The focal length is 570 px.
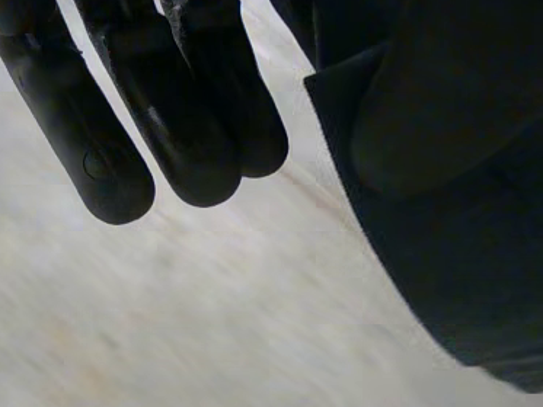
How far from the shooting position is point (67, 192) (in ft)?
2.348

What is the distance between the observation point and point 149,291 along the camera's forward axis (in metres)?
0.622

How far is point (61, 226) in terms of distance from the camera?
694mm

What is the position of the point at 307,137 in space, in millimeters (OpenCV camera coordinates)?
(42, -77, 669)

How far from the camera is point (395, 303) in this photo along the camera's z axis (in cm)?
55.0

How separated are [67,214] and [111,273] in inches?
4.40

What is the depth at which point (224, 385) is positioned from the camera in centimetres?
55.1

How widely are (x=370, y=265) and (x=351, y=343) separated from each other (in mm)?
82

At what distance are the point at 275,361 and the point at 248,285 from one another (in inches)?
3.38

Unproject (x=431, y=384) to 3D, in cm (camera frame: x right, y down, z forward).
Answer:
(14.3, 16.2, 50.6)

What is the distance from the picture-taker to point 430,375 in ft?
1.674

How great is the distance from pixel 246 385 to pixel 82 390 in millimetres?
177

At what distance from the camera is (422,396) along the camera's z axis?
1.652 feet

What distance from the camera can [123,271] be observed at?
642 mm

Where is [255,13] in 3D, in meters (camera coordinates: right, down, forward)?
(-0.022, -0.262, 0.792)

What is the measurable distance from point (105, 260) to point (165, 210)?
0.294 feet

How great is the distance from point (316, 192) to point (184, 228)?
155 millimetres

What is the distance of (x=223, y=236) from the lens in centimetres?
63.3
